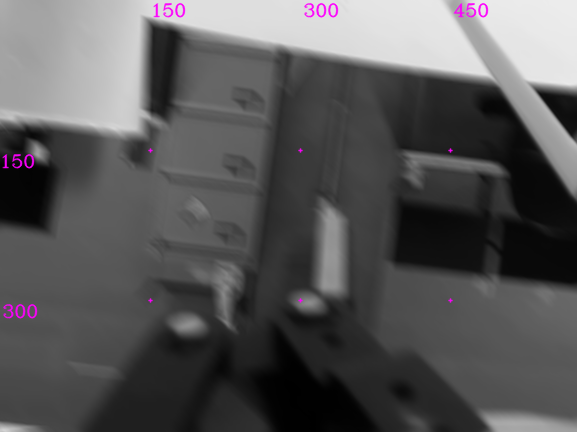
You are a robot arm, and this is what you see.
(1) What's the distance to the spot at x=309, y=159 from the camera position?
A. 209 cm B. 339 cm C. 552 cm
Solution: B
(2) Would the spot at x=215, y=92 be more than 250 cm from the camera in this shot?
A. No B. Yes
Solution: B
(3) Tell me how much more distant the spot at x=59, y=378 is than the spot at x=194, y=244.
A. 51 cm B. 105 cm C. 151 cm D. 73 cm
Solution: D
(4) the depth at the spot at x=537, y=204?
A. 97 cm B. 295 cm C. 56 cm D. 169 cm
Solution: B
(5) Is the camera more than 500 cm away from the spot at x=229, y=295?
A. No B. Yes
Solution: A
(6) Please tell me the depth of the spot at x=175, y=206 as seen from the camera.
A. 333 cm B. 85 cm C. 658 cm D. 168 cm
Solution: A
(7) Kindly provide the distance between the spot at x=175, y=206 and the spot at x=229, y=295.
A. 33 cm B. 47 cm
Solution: B
